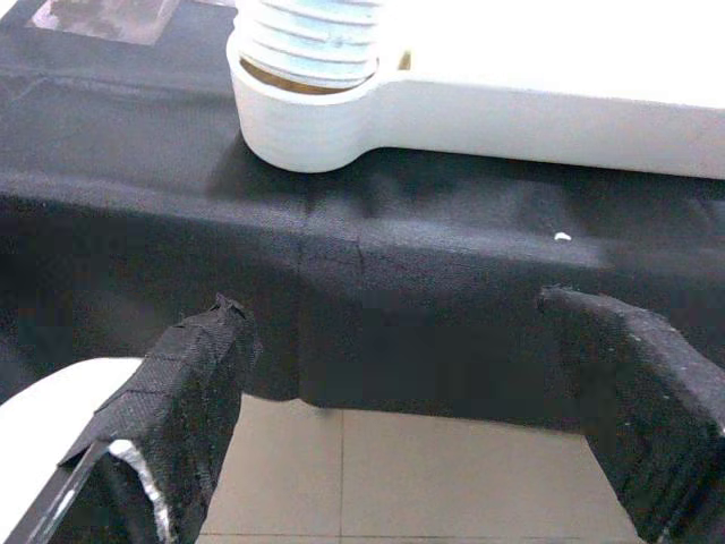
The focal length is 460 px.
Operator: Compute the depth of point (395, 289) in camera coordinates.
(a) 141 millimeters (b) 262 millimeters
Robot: b
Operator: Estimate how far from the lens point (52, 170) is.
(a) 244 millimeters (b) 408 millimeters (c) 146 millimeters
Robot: a
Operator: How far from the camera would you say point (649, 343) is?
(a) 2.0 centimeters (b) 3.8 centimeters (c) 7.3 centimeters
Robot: c
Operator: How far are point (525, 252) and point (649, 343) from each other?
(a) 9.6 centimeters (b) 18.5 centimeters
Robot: b
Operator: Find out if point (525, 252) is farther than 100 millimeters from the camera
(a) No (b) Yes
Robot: b
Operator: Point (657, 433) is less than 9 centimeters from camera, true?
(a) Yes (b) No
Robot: a
